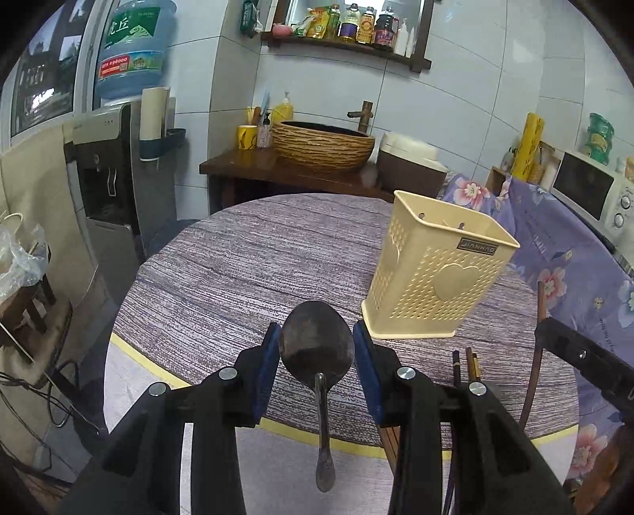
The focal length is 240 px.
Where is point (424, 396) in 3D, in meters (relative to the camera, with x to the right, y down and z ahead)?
(0.034, 0.042, 0.065)

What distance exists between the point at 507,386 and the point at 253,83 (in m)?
1.35

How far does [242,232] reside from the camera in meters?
0.40

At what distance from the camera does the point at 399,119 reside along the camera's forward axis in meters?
0.95

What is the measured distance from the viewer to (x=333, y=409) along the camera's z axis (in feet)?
0.65

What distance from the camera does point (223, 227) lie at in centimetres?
40.1

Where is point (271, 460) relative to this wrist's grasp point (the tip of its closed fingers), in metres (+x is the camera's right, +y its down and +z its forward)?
(-0.038, 0.125, 0.019)

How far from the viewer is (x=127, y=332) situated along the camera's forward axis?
0.21m

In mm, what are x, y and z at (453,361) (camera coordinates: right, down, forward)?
(170, 119, 253)

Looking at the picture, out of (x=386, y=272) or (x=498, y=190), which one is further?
(x=498, y=190)

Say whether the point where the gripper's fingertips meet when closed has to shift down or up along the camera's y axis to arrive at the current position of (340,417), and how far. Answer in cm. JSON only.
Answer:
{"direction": "down", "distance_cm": 10.4}

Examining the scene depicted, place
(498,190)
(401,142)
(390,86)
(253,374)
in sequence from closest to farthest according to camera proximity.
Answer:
(253,374) → (401,142) → (390,86) → (498,190)

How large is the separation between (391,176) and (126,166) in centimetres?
83.4

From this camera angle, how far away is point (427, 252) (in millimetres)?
196

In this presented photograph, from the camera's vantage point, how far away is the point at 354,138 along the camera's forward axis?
2.264ft

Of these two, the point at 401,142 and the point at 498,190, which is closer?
the point at 401,142

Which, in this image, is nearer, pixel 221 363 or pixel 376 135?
pixel 221 363

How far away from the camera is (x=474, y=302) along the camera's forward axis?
9.76 inches

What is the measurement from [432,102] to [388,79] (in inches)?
9.23

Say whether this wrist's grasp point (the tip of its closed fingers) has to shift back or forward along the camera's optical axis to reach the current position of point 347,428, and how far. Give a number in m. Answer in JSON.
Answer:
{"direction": "forward", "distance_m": 0.053}

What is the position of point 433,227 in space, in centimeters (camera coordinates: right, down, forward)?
(9.3, -3.1, 17.7)

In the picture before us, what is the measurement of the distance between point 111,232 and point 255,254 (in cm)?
73.1

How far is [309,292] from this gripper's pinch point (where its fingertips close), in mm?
186

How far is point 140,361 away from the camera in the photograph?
18.8cm

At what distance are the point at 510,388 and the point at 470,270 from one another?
0.632 feet

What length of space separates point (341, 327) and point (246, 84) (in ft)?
3.78

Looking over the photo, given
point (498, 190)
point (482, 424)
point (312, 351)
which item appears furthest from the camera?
point (498, 190)
